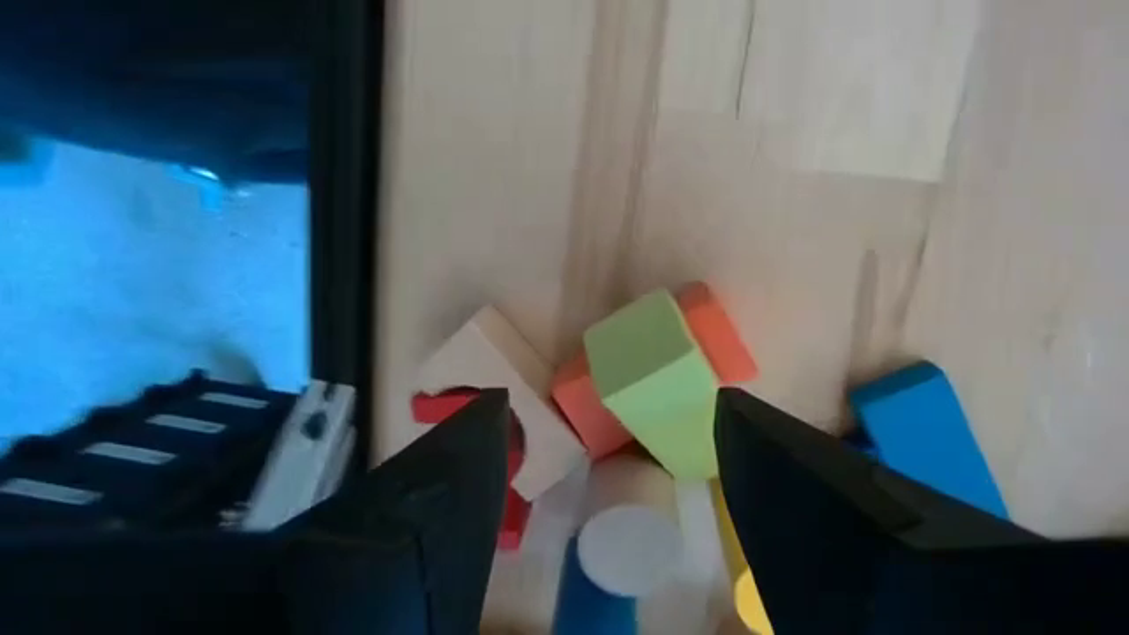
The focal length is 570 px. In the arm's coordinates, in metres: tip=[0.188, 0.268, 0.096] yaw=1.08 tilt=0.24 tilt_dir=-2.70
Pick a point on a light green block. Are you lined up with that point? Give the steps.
Light green block: at (644, 378)
Spot straight below the gripper: (643, 326)
Error right in the image ≈ 0.002 m
Error up in the image ≈ -0.012 m
Image right, in the arm's axes = (cos(yaw), sin(yaw)) = (cos(1.08), sin(1.08)) = (0.471, 0.882)
Image up, in the arm's axes = (-sin(yaw), cos(yaw)) = (-0.882, 0.471)
Move = error right · image right + error up · image up = 0.002 · (0.471, 0.882) + (-0.012) · (-0.882, 0.471) = (0.012, -0.004) m
Target = tip + move = (0.188, 0.268) + (0.012, -0.004) = (0.200, 0.264) m
Length of the move = √(0.012² + (-0.004)²) = 0.013 m
Lined up (within 0.02 m)? 0.013 < 0.02, so yes
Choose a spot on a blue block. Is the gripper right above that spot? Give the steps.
Blue block: at (927, 433)
Spot straight below the gripper: (643, 326)
Error right in the image ≈ 0.097 m
Error up in the image ≈ -0.039 m
Image right, in the arm's axes = (cos(yaw), sin(yaw)) = (cos(1.08), sin(1.08)) = (0.471, 0.882)
Image up, in the arm's axes = (-sin(yaw), cos(yaw)) = (-0.882, 0.471)
Move = error right · image right + error up · image up = 0.097 · (0.471, 0.882) + (-0.039) · (-0.882, 0.471) = (0.080, 0.067) m
Target = tip + move = (0.188, 0.268) + (0.080, 0.067) = (0.268, 0.335) m
Length of the move = √(0.080² + 0.067²) = 0.104 m
Lined up (within 0.02 m)? 0.104 ≥ 0.02, so no
